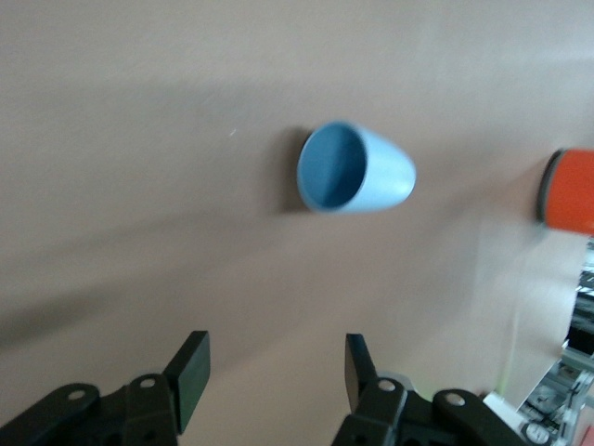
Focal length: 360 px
Required end-effector translation to the cup near column 357, row 169? Roughly is fine. Answer: 60 mm right, 99 mm up, 156 mm forward
